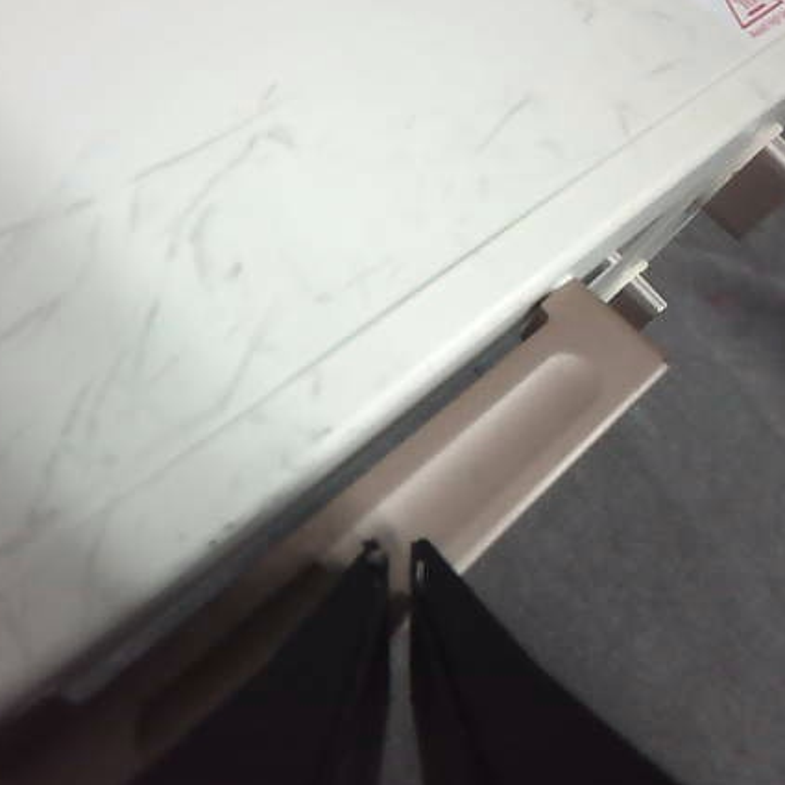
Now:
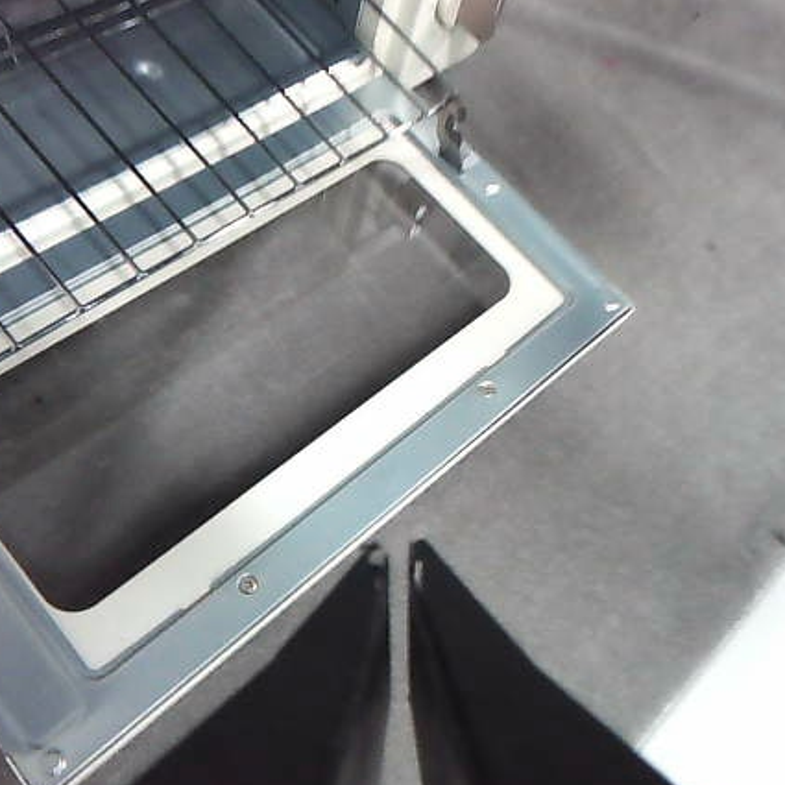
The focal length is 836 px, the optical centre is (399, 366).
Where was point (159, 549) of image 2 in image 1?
out of view
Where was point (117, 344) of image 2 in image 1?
hidden
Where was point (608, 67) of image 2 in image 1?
[714, 306]
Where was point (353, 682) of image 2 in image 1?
on the gripper
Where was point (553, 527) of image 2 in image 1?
out of view
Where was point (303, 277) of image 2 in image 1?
hidden
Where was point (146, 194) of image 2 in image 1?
hidden
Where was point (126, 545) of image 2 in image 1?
out of view
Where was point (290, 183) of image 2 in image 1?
hidden
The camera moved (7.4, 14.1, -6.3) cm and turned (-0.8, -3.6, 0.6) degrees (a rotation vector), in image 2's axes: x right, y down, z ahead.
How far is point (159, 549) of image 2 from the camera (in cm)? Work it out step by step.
In image 1: out of view, so can't triangulate
Depth by eye ≈ 32.2 cm
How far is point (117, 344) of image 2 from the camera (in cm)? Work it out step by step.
In image 1: hidden, so can't triangulate
Depth by eye ≈ 35.8 cm
